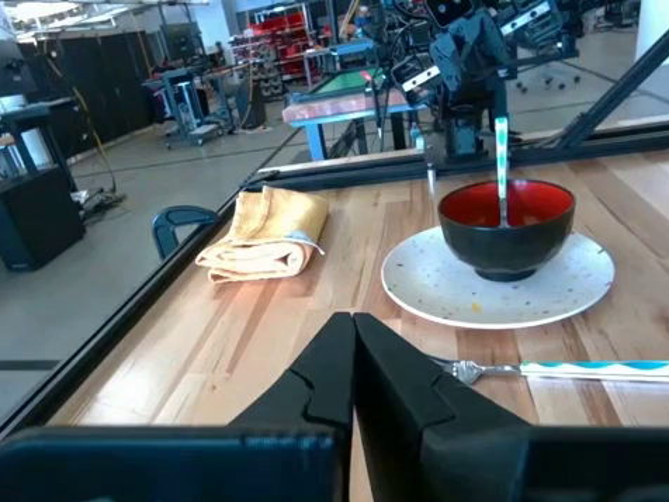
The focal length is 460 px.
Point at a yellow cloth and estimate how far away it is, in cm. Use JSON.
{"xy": [266, 246], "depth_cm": 49.0}
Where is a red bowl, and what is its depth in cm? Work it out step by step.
Pixel: (506, 252)
Edges: (443, 230), (569, 230)
Span in pixels = 569 - 443 = 126 px
Real span: about 10.1 cm
Distance = focal length * real span / span in pixels = 460 * 10.1 / 126 = 36.9 cm
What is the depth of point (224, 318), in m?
0.455
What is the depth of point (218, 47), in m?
5.364
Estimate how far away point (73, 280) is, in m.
2.930
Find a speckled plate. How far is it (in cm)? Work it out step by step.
Pixel: (434, 286)
Edges: (382, 275), (610, 284)
Span in pixels = sqrt((610 - 382)^2 + (284 - 275)^2) = 228 px
Real span: about 19.4 cm
Distance = focal length * real span / span in pixels = 460 * 19.4 / 228 = 39.1 cm
